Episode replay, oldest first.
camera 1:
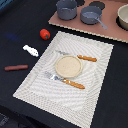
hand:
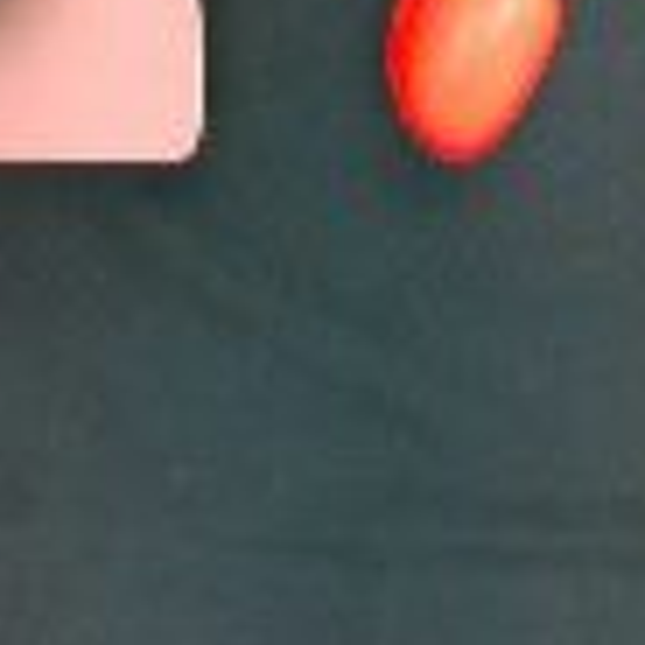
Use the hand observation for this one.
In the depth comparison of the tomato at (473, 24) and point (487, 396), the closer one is the tomato at (473, 24).
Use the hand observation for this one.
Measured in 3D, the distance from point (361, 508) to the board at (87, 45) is eighteen centimetres.
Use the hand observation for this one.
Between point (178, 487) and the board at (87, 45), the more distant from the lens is point (178, 487).
